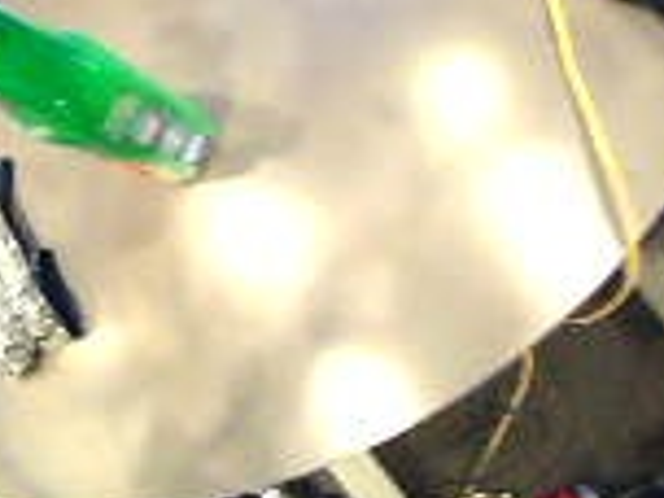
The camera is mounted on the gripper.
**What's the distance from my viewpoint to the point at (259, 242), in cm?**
25.7 centimeters or so.

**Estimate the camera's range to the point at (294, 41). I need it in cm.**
Around 25.3 centimeters.

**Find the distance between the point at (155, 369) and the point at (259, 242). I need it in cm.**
Roughly 15.7 centimeters.

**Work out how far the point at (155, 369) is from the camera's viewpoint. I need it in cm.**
About 27.0 centimeters from the camera.

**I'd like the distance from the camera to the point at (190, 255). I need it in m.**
That's 0.265 meters.

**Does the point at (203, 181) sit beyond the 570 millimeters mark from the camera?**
nope

